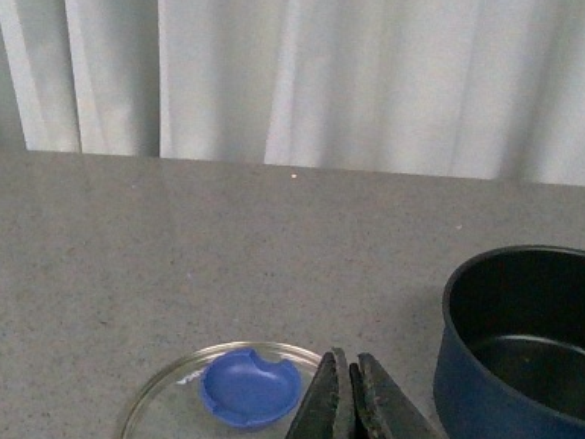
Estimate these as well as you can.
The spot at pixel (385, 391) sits 86 mm from the camera.
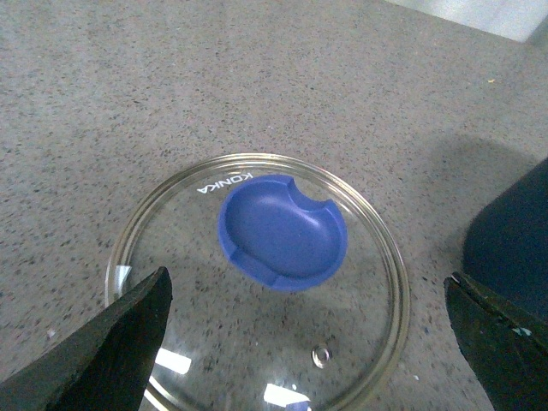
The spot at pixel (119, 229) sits 198 mm from the camera.
